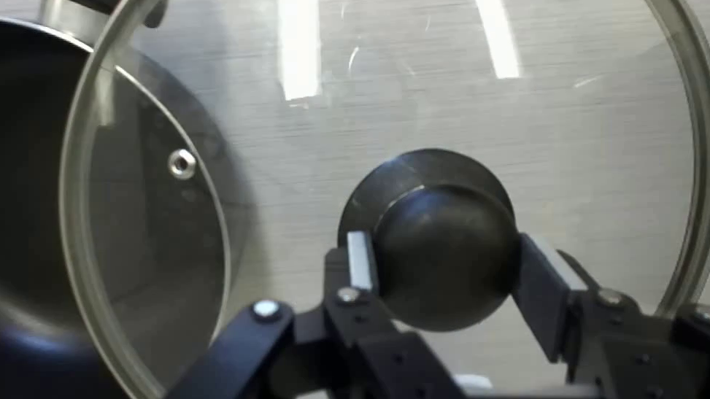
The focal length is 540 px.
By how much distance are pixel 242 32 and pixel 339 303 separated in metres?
0.271

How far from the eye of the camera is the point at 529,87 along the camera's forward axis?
1.187 ft

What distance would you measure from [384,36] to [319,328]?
0.881ft

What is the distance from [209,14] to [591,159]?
0.275 metres

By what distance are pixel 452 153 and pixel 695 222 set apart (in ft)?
0.351

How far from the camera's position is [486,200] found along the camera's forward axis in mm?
159

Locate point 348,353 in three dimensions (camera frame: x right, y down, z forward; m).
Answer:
(-0.001, 0.031, 0.107)

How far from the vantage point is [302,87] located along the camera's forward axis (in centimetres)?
35.9

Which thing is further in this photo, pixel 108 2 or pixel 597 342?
pixel 108 2

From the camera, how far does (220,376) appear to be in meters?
0.097

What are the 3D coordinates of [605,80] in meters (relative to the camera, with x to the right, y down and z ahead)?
(0.167, -0.079, 0.362)

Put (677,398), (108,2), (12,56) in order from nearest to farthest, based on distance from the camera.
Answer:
(677,398)
(108,2)
(12,56)

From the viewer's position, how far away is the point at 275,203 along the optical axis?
37.9 centimetres

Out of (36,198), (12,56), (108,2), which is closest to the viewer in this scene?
(108,2)

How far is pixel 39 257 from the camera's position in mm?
374

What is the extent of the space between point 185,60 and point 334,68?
0.098 metres

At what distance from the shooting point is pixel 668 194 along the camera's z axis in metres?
0.383

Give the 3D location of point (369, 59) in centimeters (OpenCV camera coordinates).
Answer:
(1.0, -9.2, 35.5)

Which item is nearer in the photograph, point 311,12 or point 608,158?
point 311,12

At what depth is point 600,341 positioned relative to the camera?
10.4 cm

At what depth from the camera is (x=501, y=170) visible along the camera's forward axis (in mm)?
376

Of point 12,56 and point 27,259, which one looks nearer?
point 12,56

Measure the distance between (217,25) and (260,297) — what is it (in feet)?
0.636
